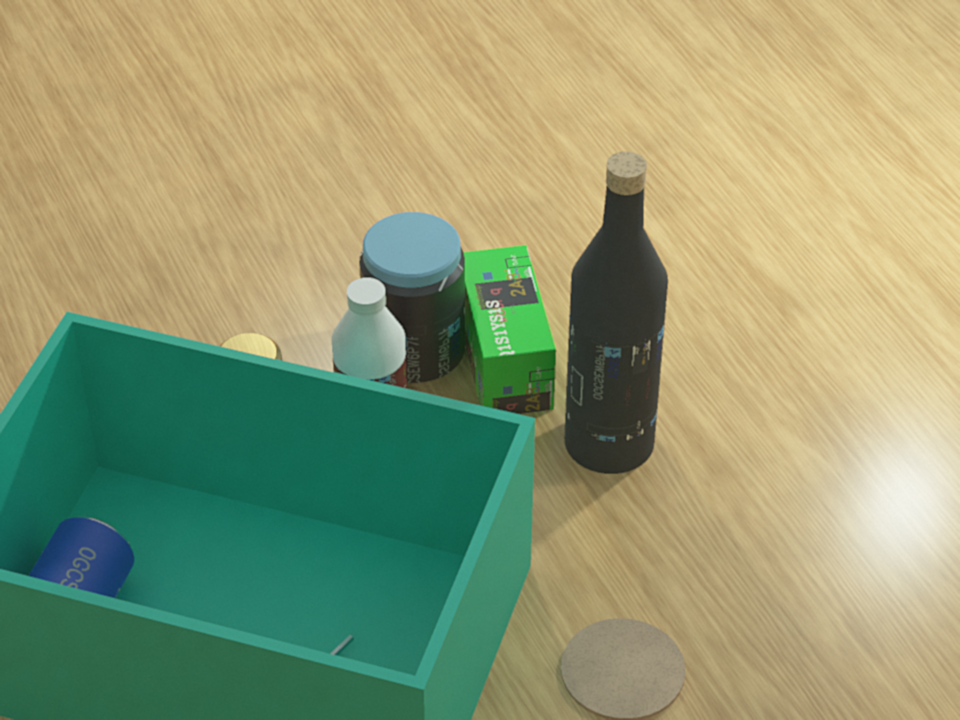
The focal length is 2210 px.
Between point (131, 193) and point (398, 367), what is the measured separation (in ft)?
1.43

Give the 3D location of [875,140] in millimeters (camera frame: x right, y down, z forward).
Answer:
(382, -212, 2139)

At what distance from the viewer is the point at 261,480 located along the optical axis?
1.78m

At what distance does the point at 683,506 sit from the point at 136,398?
1.477 feet

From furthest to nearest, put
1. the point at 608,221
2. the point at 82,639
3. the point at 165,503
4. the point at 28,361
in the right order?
the point at 28,361
the point at 165,503
the point at 608,221
the point at 82,639

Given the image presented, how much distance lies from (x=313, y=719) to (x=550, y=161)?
2.472ft

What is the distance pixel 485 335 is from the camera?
184.2 cm

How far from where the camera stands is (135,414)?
1.77 m

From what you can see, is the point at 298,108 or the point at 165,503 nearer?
the point at 165,503

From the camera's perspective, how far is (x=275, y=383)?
5.546 ft

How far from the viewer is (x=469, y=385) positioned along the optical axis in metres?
1.90

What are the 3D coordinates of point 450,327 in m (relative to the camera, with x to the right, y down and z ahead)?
(-0.025, -0.027, 1.869)

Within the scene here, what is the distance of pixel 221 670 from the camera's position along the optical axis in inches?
59.98

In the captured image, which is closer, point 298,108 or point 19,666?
point 19,666

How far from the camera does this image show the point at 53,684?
160.3 cm

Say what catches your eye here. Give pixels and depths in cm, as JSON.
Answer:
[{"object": "bottle", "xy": [616, 332], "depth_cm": 171.5}, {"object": "jar", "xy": [421, 288], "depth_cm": 182.5}]

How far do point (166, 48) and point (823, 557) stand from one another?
893 mm

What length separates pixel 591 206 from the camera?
206.9cm
